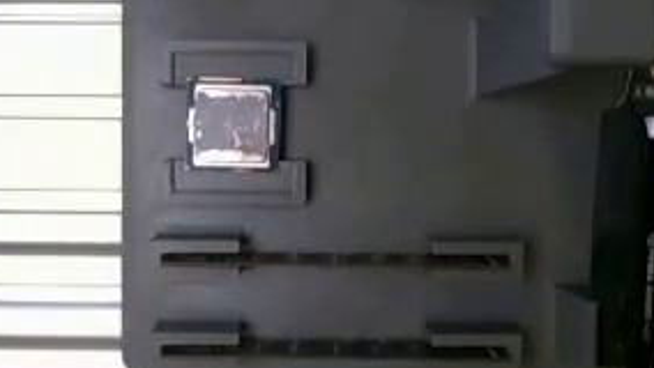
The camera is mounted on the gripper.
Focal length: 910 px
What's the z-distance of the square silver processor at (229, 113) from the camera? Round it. 36 cm
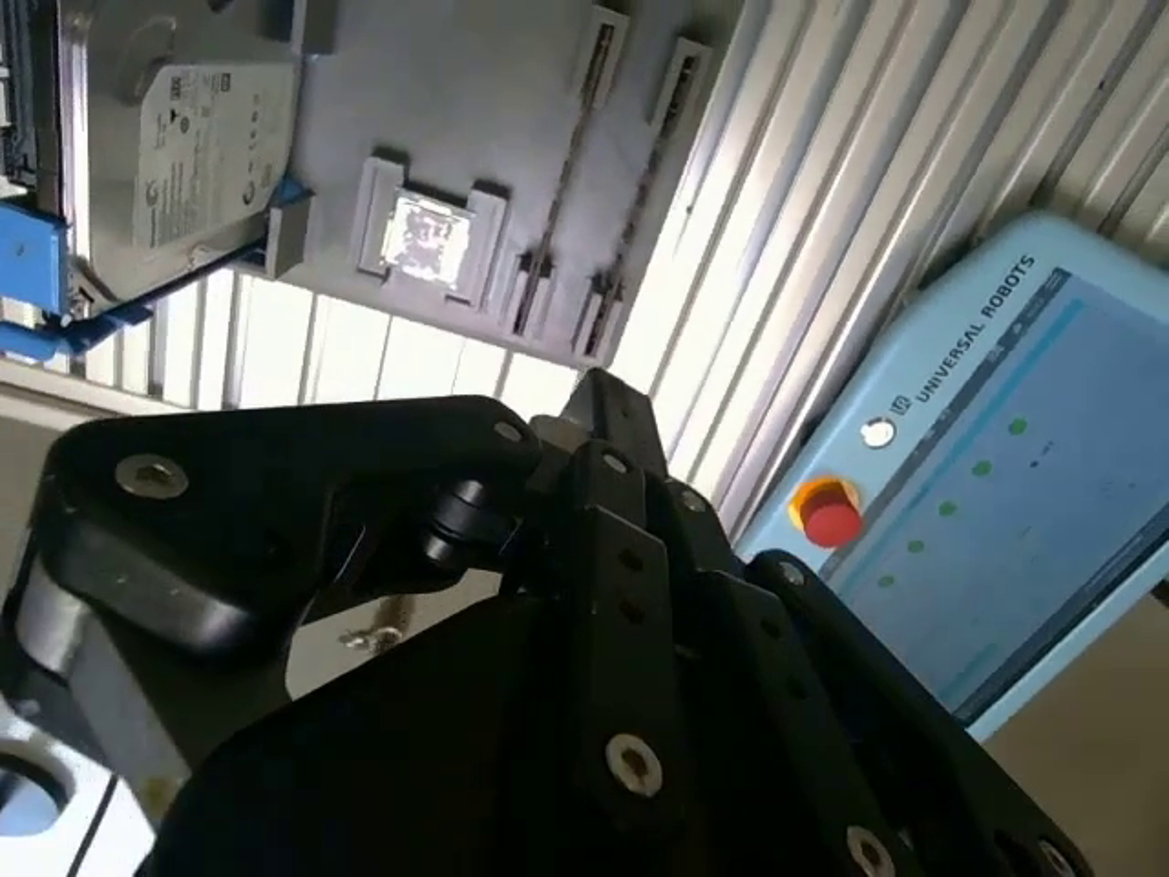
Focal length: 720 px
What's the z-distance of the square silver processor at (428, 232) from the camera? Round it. 33 cm
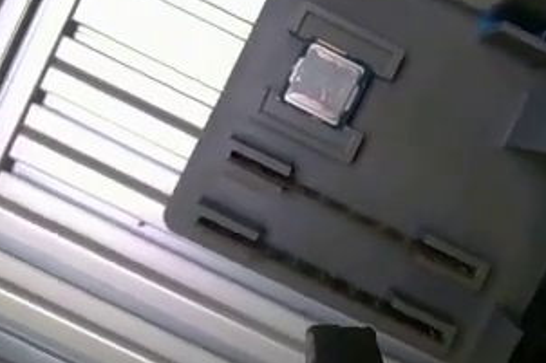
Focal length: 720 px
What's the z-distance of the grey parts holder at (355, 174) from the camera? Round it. 37 cm
